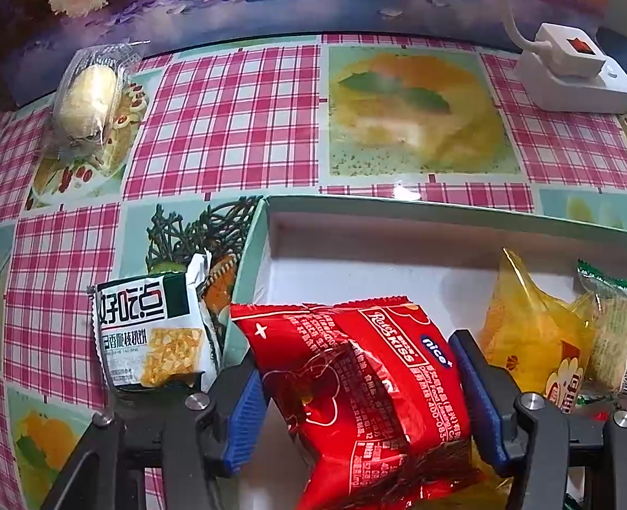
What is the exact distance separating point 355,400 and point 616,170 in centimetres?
24.2

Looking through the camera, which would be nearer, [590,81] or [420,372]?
[420,372]

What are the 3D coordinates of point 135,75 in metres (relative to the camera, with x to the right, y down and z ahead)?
(-0.154, -0.146, 0.223)

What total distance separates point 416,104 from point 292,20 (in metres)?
0.117

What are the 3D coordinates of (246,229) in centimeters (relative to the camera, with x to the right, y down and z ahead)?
(-3.5, -1.3, 17.1)

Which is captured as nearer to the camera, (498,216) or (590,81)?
(498,216)

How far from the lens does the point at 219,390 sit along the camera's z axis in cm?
8.6

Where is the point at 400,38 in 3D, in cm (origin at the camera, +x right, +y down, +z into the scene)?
(6.1, -16.6, 21.1)

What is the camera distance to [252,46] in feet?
0.715

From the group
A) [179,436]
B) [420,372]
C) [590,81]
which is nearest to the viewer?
[179,436]

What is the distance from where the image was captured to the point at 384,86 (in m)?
0.194

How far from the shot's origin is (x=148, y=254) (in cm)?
17.3

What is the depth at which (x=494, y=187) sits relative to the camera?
16.6cm

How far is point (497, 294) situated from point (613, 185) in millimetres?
152

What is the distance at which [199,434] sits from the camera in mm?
69

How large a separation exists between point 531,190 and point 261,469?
0.209m

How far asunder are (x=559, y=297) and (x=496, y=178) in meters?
0.077

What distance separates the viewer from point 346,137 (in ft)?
0.602

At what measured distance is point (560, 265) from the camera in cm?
14.7

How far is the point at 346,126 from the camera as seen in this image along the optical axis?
186mm

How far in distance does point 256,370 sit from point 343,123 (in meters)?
0.147

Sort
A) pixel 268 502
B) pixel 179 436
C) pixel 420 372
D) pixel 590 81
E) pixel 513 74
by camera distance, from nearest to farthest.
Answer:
pixel 179 436, pixel 420 372, pixel 268 502, pixel 590 81, pixel 513 74
